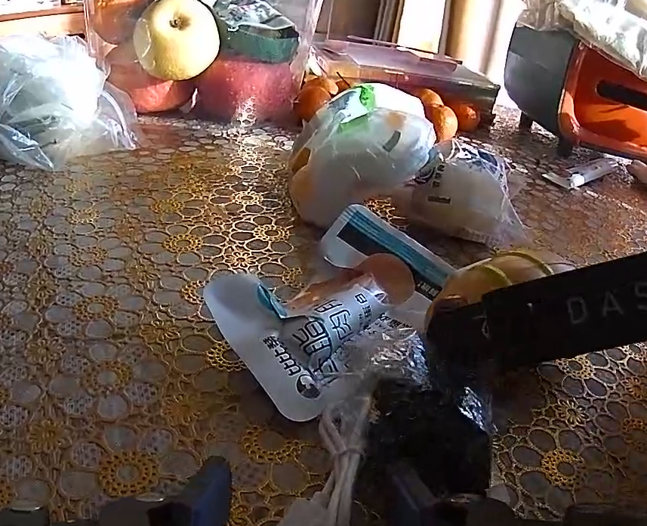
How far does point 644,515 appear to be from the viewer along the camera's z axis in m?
0.168

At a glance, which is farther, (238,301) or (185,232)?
(185,232)

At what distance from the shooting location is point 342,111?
0.311 meters

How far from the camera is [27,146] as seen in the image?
0.336 meters

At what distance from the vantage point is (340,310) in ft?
0.724

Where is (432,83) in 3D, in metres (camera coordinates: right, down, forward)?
(0.108, -0.179, 0.534)

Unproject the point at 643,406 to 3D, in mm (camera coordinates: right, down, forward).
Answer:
(146, 61, 222)

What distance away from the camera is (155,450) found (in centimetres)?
17.2

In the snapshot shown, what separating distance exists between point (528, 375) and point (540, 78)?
0.410 m

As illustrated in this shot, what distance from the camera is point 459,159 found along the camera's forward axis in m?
0.311

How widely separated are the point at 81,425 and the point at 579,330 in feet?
0.518

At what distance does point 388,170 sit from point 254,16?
26.7cm

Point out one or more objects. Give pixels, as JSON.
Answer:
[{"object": "white USB cable", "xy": [321, 513]}, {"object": "clear tub", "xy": [199, 29]}]

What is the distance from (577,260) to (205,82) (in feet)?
1.017

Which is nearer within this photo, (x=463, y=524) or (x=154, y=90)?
(x=463, y=524)

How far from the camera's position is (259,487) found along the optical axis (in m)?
0.166

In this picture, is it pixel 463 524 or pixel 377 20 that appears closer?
pixel 463 524

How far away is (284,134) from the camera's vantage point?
458mm
